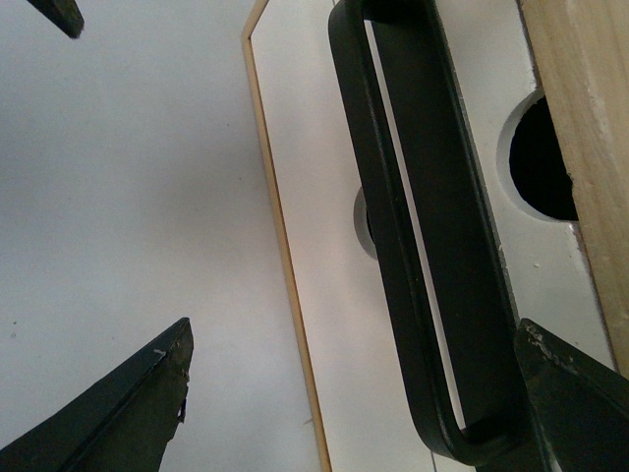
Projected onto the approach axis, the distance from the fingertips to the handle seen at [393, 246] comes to 3 centimetres.
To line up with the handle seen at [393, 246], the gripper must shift right.
